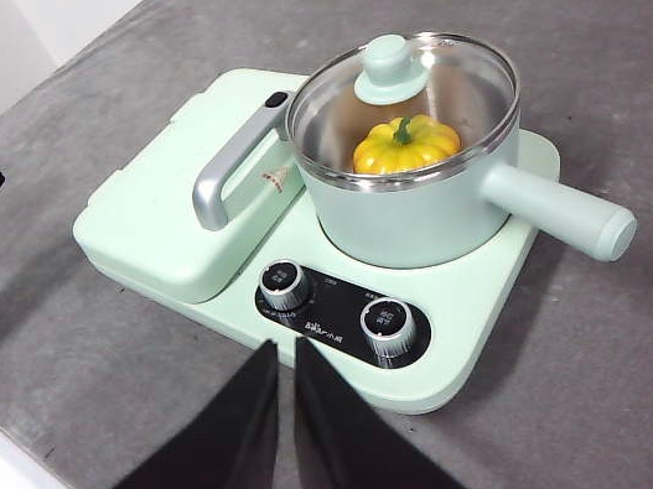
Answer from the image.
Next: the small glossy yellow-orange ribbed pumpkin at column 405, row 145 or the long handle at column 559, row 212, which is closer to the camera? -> The long handle is closest.
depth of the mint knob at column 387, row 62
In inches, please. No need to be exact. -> It's 14 inches away.
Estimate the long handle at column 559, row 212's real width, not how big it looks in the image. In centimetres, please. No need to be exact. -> roughly 3 centimetres
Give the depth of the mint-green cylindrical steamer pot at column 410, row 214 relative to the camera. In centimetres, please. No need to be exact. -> Its depth is about 35 centimetres.
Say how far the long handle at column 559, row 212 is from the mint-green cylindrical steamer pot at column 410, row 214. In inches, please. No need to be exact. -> roughly 3 inches
